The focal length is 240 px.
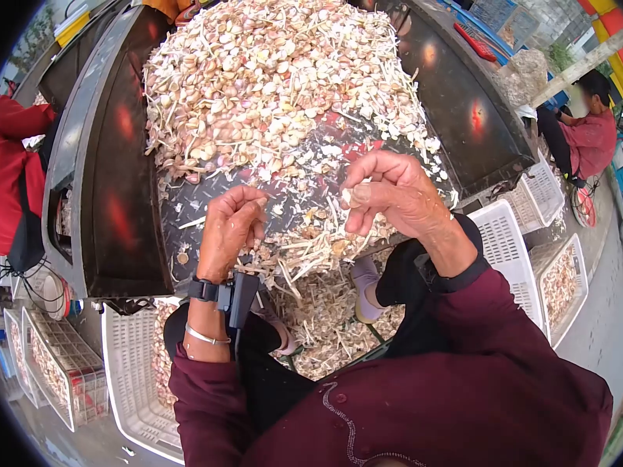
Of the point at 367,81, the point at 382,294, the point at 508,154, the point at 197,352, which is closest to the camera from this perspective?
the point at 197,352

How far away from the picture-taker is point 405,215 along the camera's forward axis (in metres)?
0.226

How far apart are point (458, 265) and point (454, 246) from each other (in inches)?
1.09

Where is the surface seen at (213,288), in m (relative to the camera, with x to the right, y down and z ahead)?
(-0.122, 0.068, 0.273)

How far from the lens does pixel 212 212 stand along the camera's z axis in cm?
28.8

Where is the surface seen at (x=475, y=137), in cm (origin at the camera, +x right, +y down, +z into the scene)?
(32.9, -19.7, 37.5)

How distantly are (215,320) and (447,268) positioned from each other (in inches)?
11.87

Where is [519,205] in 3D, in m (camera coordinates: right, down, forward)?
(0.882, -0.120, 0.733)

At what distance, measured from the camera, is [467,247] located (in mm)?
247

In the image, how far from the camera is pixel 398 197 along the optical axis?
213mm

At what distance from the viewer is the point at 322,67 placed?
452mm

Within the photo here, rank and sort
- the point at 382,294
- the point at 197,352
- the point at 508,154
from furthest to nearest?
the point at 382,294 → the point at 508,154 → the point at 197,352

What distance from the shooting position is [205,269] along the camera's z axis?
27.2 cm

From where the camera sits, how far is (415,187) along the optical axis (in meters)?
0.225

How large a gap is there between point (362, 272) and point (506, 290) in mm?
539

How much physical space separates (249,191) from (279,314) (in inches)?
21.11

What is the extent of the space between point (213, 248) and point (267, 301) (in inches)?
20.32

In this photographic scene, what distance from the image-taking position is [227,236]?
282 millimetres

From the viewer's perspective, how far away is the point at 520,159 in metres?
0.292

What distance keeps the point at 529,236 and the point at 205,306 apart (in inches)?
56.77

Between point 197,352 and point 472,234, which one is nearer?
point 197,352

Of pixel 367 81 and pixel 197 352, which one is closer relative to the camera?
pixel 197 352
